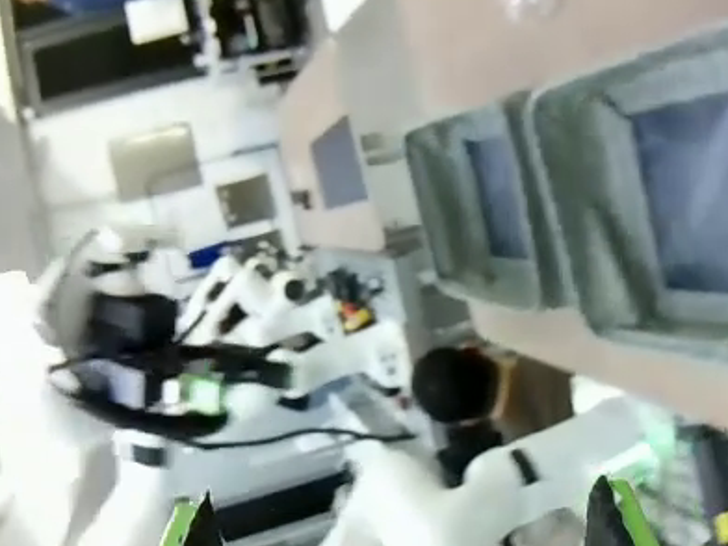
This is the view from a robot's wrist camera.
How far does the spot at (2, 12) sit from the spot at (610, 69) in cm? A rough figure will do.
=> ~631 centimeters
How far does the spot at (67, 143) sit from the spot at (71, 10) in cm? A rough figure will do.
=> ~328 centimeters
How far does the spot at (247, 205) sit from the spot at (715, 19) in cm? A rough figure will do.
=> ~609 centimeters
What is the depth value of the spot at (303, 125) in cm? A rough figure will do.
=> ~236 centimeters
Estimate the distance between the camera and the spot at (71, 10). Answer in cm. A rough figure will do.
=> ~281 centimeters
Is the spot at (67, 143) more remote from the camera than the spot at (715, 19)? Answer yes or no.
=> Yes
